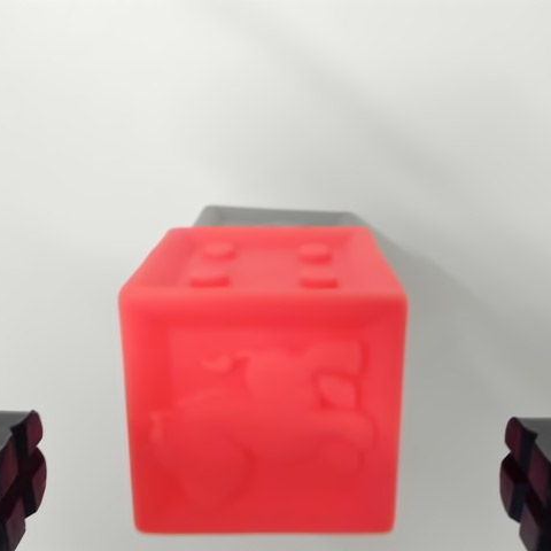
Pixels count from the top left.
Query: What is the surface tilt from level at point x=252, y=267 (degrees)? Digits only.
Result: 88
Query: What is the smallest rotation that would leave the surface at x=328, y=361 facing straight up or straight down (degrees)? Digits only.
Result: 2
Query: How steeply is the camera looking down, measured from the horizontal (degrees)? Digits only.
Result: 74
